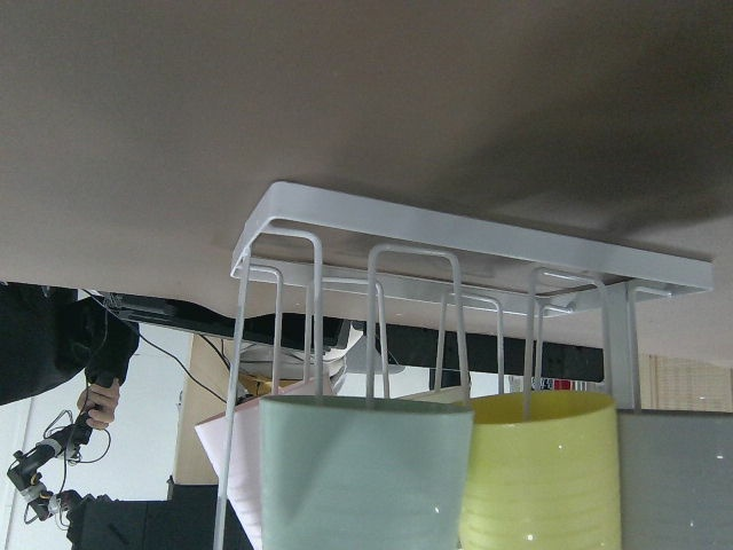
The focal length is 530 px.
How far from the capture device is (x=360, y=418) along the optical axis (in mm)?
154

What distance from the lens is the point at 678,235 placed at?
0.759 ft

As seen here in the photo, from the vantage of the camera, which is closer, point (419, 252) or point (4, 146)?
point (4, 146)

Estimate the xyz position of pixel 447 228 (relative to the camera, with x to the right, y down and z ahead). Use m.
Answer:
(0.033, -0.020, 0.219)

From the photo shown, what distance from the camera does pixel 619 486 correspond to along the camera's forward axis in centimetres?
20.8

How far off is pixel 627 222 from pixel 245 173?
0.154 meters

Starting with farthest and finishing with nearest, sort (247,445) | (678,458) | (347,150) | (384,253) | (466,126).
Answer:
(384,253) → (247,445) → (678,458) → (347,150) → (466,126)

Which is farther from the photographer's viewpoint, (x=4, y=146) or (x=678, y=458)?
(x=678, y=458)

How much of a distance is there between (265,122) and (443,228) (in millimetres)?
92

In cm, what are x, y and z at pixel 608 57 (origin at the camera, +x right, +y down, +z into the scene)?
(5.2, -4.7, 11.4)

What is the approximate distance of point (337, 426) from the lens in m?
0.154

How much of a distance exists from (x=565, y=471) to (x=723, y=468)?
0.069 m

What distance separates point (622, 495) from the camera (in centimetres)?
21.4

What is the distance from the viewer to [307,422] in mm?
158

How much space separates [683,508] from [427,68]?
0.194 m

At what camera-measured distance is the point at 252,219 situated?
0.237m

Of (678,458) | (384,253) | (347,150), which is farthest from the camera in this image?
(384,253)

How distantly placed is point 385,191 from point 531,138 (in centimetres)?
6.4

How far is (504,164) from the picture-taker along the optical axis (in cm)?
17.2

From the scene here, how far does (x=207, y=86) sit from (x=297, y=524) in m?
0.126

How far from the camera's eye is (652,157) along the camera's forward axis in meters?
0.160

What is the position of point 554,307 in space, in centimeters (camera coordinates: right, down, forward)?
(13.3, 2.1, 37.7)

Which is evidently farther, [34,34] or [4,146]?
[4,146]
